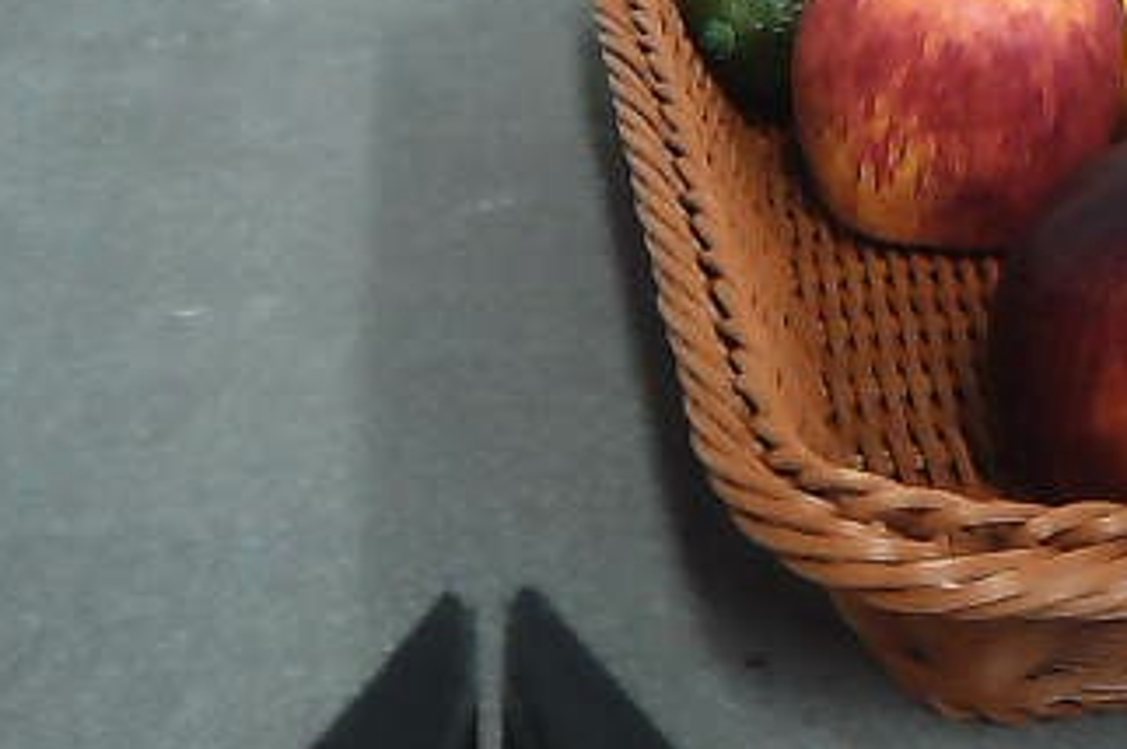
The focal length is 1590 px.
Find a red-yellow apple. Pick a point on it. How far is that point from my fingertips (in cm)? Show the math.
Where the fingertips would meet: at (504, 639), depth ≈ 12.3 cm
Red-yellow apple: at (960, 54), depth ≈ 31.9 cm
Forward = object depth - fingertip depth = 31.9 - 12.3 = 19.6 cm
Right of the fingertips ≈ 9.3 cm
Down from the fingertips ≈ -7.1 cm
Straight-line distance = √(forward² + right² + down²) = √(19.6² + 9.3² + (-7.1)²) = 22.8 cm
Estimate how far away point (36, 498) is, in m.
0.318
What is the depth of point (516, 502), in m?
0.310
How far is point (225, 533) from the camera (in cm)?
30.7
